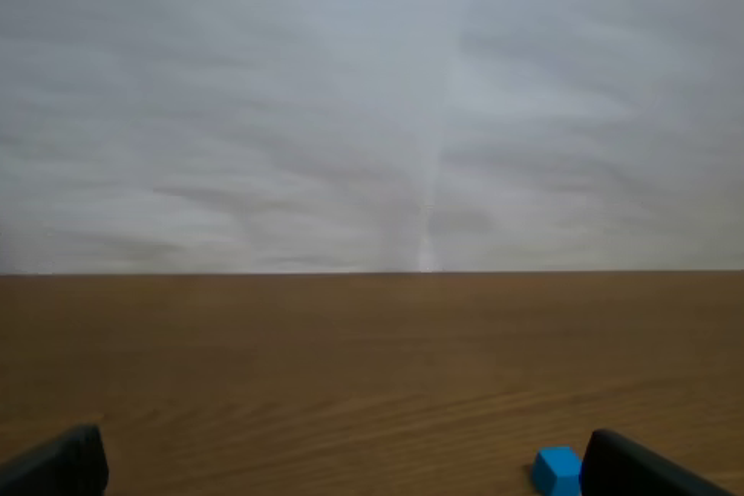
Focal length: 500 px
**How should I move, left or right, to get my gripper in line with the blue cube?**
Right!

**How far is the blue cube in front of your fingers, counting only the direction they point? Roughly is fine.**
Roughly 20 cm.

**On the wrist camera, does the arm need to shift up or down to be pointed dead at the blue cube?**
Go down.

